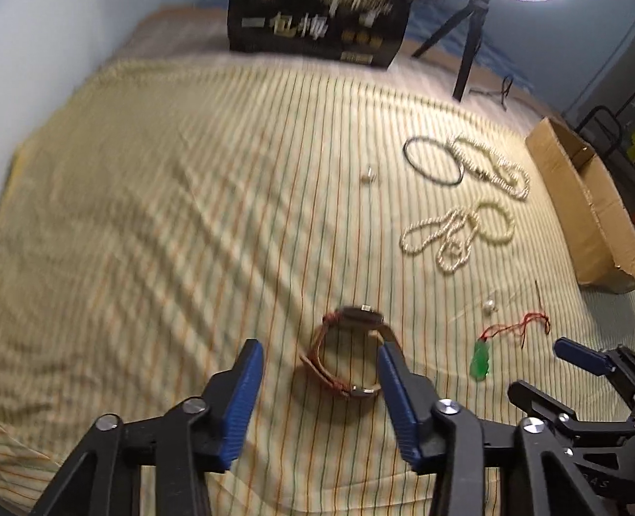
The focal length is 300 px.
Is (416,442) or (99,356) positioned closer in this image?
(416,442)

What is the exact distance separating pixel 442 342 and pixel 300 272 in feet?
0.388

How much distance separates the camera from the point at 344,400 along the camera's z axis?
0.583 feet

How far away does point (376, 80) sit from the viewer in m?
0.357

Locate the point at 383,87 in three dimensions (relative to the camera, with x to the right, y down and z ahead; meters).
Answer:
(0.083, -0.216, 0.334)

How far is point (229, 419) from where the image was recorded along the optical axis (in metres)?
0.070

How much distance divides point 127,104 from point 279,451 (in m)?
0.351

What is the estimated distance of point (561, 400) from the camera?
0.200 m

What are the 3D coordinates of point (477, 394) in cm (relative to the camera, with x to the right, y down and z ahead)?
(12.4, 10.3, 19.2)

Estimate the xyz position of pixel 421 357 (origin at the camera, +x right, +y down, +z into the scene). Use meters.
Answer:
(0.075, 0.070, 0.199)

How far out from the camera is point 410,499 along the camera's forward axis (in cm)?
15.0

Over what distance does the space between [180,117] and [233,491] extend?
0.310 metres

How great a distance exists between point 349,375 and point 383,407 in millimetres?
33

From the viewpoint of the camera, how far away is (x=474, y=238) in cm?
25.5

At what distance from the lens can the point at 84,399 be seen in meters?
0.138

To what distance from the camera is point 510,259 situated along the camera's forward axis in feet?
0.837

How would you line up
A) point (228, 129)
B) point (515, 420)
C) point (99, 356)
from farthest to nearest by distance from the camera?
point (228, 129) > point (515, 420) > point (99, 356)

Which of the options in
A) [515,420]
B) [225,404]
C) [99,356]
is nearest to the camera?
[225,404]

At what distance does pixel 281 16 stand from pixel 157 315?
0.373 m

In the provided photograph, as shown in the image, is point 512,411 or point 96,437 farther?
point 512,411

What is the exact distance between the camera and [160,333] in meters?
0.170

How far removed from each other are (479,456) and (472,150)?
1.197ft

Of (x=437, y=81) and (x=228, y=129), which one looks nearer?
(x=228, y=129)
